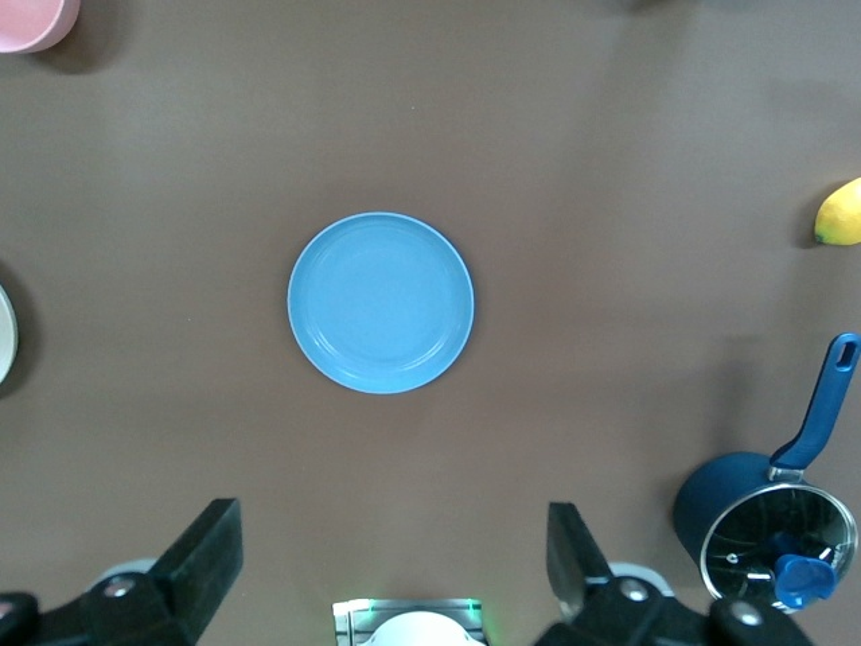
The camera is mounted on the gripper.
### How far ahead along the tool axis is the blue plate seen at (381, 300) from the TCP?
Counting only the direction the gripper points, the blue plate seen at (381, 300) is ahead of the jaw tips by 41.4 centimeters.

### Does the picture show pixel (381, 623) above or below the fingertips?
In the picture, pixel (381, 623) is below the fingertips.

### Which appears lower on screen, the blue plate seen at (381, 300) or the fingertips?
In the 2D image, the fingertips appear lower than the blue plate seen at (381, 300).

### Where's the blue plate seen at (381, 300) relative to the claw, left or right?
To center on the blue plate seen at (381, 300), the arm must translate left.

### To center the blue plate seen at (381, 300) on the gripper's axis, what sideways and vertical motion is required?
The in-plane displacement from the gripper axis to the blue plate seen at (381, 300) amounts to 4.3 centimeters left and 3.9 centimeters up.

